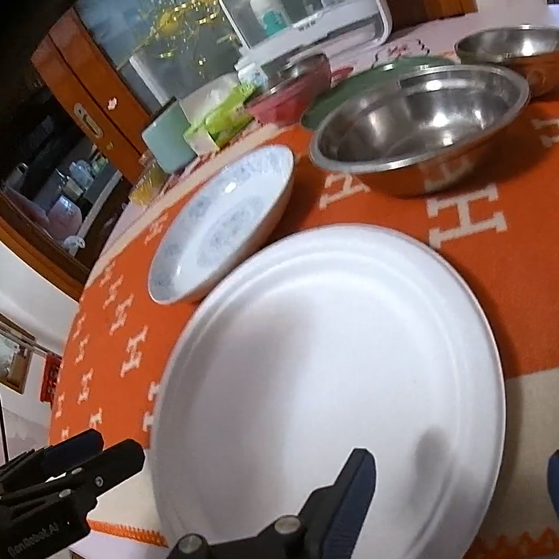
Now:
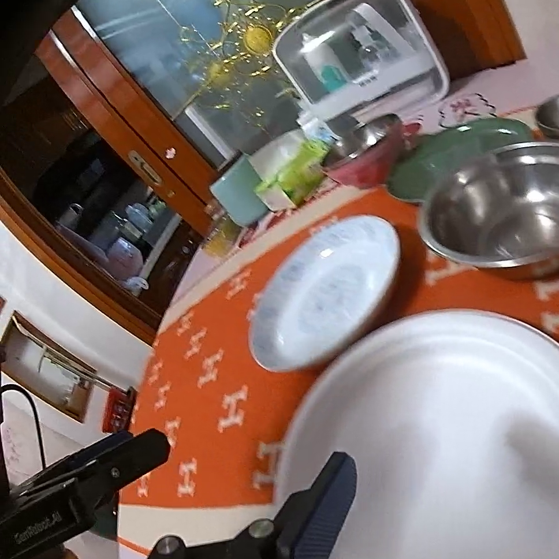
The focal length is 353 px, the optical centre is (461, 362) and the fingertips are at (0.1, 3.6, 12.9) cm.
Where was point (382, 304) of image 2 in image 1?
[268, 225]
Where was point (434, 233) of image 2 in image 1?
[323, 149]
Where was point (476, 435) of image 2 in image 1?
[343, 357]
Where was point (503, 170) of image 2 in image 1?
[408, 95]
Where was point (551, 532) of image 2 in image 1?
[424, 462]
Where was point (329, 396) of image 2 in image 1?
[205, 325]
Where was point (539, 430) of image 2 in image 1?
[409, 351]
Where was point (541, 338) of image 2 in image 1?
[423, 252]
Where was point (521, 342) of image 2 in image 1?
[399, 255]
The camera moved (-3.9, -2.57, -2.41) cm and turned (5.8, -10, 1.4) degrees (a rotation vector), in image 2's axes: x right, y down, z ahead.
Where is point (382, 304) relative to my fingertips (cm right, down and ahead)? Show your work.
In image 1: (268, 225)
Lens distortion: too large to triangulate
Depth by eye ≈ 26.1 cm
Right of the camera ≈ -6.0 cm
Down from the camera ≈ -4.4 cm
Offset = (right, down, depth) - fingertips = (-6.0, -4.4, 26.1) - (0.1, 3.6, 12.9) = (-6.1, -8.0, 13.2) cm
Between the fingers? no
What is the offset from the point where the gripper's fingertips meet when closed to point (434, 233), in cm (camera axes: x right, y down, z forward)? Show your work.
In image 1: (323, 149)
Lens distortion: too large to triangulate
Depth by eye ≈ 24.2 cm
Right of the camera ≈ -1.9 cm
Down from the camera ≈ -9.3 cm
Offset = (right, down, depth) - fingertips = (-1.9, -9.3, 24.2) - (0.1, 3.6, 12.9) = (-2.0, -12.9, 11.3) cm
Between the fingers? no
